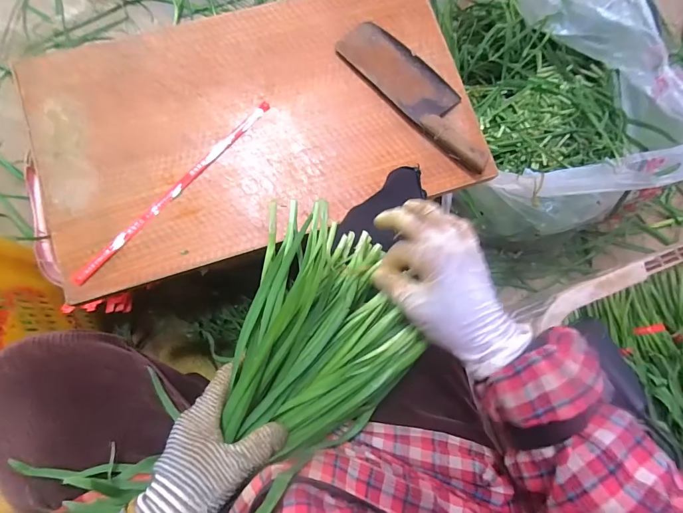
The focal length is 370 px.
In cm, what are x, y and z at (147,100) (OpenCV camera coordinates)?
(-26.5, -21.3, 50.7)

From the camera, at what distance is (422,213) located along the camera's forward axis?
0.346m

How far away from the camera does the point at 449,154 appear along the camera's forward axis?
21.01 inches

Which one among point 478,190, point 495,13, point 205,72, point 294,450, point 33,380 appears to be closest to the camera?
point 294,450

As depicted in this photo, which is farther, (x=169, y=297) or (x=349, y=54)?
(x=169, y=297)

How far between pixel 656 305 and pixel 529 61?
52.9cm

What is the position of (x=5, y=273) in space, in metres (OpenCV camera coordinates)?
(-0.476, 0.024, 0.527)

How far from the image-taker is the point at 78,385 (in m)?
0.366

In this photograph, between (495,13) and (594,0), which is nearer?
(594,0)

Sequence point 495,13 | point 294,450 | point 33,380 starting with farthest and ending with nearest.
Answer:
point 495,13, point 33,380, point 294,450

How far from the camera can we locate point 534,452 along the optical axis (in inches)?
10.95

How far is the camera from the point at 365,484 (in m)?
0.302

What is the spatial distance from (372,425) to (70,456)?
27.7 centimetres

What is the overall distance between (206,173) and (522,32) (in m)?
0.678

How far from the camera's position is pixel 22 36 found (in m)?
0.833

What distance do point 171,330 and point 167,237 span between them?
0.327 meters

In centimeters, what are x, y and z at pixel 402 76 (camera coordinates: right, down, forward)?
(9.0, -26.6, 55.0)

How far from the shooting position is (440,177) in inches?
21.15

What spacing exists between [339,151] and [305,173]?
60 mm

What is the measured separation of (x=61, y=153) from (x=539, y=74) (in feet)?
2.824

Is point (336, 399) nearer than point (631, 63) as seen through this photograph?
Yes

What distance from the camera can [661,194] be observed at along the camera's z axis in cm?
90.4

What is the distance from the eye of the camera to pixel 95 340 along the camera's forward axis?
1.308ft
